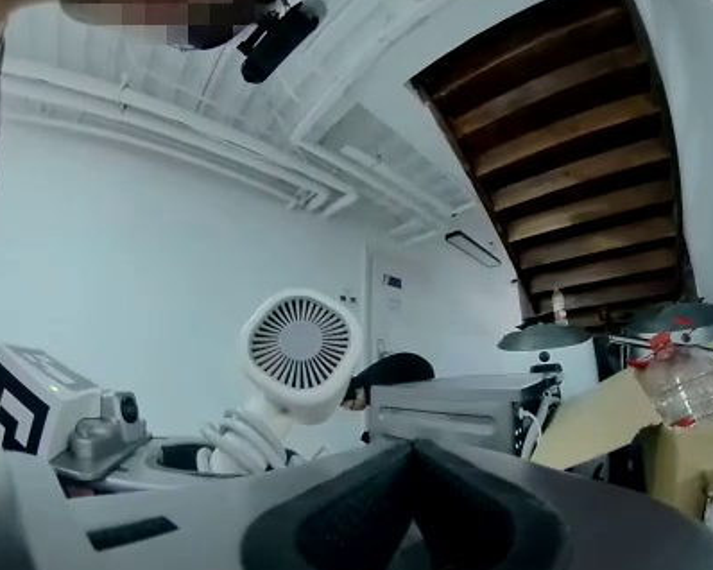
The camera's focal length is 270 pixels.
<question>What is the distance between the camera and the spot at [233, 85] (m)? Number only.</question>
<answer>1.55</answer>
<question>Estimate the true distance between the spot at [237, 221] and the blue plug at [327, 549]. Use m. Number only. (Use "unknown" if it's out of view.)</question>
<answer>unknown</answer>
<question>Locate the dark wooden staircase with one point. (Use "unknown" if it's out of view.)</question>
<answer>[566, 137]</answer>
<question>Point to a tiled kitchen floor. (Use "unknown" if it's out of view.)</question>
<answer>unknown</answer>
